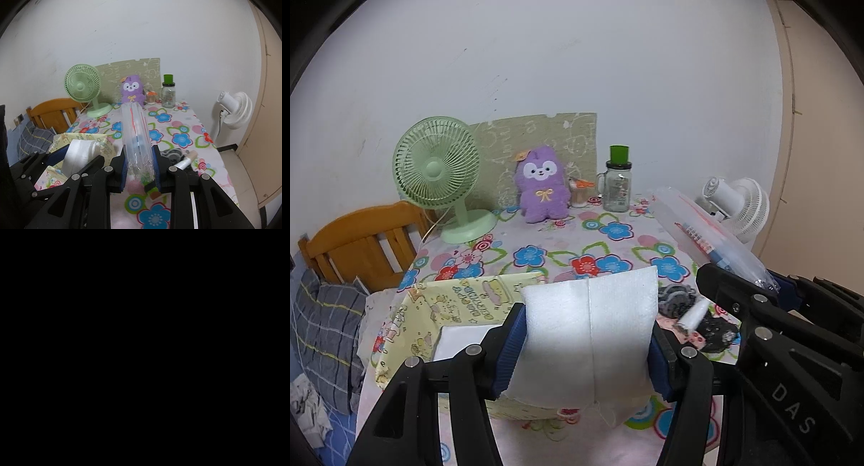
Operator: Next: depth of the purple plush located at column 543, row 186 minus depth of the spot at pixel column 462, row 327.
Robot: ~0.27 m
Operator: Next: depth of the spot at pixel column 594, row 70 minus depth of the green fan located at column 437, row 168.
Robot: ~0.14 m
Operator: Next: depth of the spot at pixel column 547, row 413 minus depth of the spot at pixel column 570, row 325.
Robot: ~0.08 m
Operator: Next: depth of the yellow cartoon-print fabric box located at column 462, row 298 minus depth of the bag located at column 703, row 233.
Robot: ~0.15 m
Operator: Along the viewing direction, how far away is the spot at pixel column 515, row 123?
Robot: ~0.55 m
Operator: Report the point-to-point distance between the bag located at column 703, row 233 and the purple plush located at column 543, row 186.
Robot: ~0.50 m
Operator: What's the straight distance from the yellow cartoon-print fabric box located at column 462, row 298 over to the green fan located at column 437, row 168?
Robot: ~0.29 m
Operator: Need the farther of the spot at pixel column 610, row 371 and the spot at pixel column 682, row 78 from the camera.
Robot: the spot at pixel column 682, row 78
